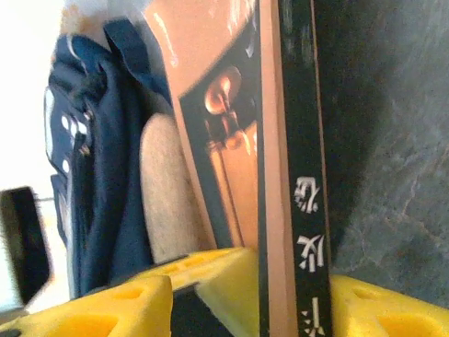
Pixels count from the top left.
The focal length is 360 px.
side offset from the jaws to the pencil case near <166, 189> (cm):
4.9 to the left
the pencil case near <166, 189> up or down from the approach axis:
down
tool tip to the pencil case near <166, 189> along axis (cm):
11.9
